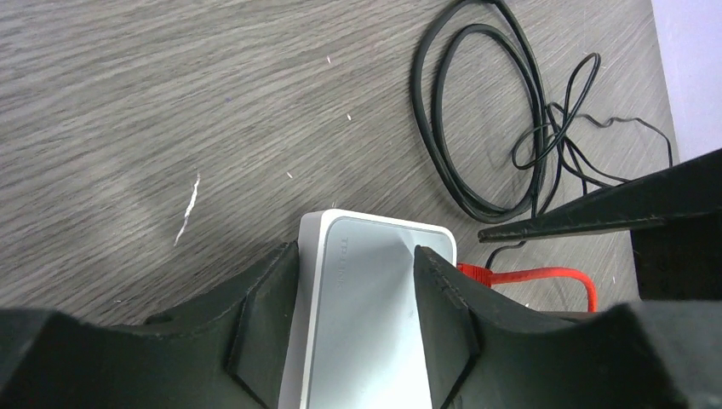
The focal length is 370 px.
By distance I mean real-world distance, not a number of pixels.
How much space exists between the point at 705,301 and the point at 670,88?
1.925ft

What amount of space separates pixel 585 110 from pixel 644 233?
0.738 ft

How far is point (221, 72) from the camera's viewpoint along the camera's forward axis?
137mm

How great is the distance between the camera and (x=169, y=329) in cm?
6.1

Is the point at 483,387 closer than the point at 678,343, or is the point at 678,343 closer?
the point at 678,343

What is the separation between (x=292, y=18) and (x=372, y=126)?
60mm

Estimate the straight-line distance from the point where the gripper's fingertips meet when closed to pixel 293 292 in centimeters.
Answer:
3.0

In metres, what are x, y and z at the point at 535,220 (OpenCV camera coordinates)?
(0.078, 0.006, 0.163)

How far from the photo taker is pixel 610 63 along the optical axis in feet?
1.328

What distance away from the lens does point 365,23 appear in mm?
183

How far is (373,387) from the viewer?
139 mm

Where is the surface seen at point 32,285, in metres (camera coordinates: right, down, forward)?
(-0.092, 0.022, 0.102)

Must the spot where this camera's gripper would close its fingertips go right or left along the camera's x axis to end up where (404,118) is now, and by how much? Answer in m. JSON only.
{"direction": "right", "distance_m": 0.026}

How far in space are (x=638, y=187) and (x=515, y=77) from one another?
0.163 metres

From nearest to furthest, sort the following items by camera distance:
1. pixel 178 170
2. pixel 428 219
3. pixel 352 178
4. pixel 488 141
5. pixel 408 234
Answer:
pixel 178 170 < pixel 408 234 < pixel 352 178 < pixel 428 219 < pixel 488 141

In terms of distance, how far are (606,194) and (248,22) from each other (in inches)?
6.21

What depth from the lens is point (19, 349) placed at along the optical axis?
0.032 meters

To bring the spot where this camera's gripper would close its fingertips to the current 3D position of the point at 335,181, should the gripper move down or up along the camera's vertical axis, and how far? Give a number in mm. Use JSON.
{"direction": "up", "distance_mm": 29}

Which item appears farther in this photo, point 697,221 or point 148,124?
point 697,221

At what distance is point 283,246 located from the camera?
13.7cm

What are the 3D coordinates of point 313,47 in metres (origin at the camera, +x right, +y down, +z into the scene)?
(-0.021, -0.071, 0.163)

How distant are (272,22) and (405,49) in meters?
0.078

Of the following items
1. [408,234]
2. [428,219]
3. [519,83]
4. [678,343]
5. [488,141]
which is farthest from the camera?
[519,83]

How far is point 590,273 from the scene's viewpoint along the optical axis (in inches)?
13.59

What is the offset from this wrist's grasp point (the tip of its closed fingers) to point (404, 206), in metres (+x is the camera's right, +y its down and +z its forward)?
(0.026, -0.018, 0.045)

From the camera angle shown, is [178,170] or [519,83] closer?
[178,170]

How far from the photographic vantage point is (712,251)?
142 mm
